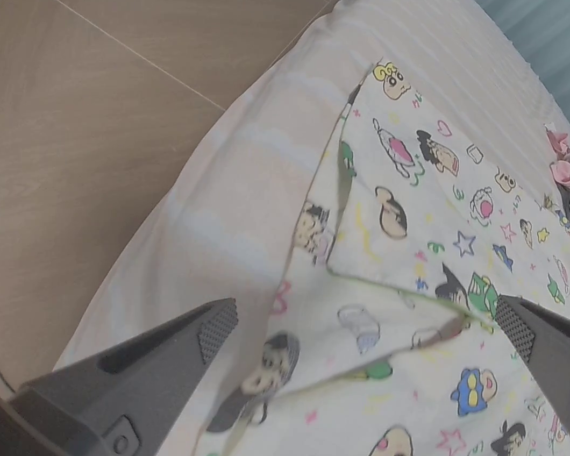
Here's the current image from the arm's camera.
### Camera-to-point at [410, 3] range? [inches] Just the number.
14.2

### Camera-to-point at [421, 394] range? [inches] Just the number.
6.0

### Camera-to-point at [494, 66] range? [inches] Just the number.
17.7

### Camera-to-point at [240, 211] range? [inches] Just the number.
6.6

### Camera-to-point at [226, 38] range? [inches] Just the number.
27.7

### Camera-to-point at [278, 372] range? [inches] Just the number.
5.2

